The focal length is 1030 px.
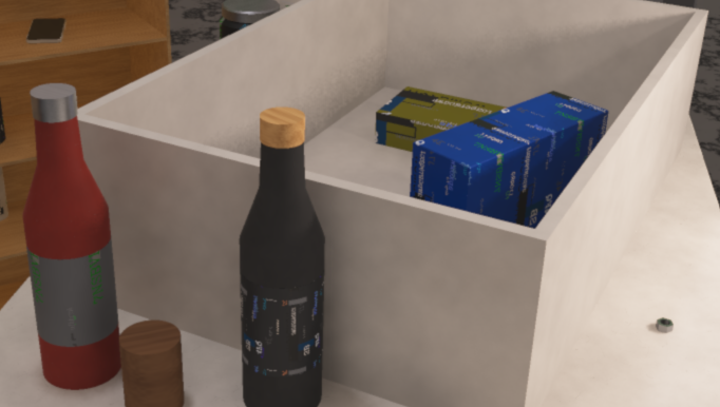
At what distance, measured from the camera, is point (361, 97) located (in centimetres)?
130.2

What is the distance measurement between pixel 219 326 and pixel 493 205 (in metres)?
0.246

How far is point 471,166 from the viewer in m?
0.808

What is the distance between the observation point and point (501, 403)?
73.6 centimetres

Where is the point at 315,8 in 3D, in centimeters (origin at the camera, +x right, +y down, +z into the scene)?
(-5.0, -21.5, 113.3)

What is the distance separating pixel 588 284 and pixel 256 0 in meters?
0.579

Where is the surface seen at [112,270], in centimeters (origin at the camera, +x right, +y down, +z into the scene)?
(-18.4, 5.0, 76.8)

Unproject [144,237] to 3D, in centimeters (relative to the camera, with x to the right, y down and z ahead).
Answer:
(-17.5, 2.8, 83.3)

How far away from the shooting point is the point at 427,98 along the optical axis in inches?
47.83

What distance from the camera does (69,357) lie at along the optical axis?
0.770m

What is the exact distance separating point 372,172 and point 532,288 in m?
0.465

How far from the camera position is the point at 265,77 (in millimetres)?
1071

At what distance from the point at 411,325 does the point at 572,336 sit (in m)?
0.169

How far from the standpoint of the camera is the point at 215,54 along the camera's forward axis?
3.200ft

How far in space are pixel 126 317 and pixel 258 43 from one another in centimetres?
32.4

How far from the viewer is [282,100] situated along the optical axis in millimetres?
1116

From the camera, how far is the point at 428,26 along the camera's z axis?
129.7 centimetres

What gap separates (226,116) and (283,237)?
1.160 ft
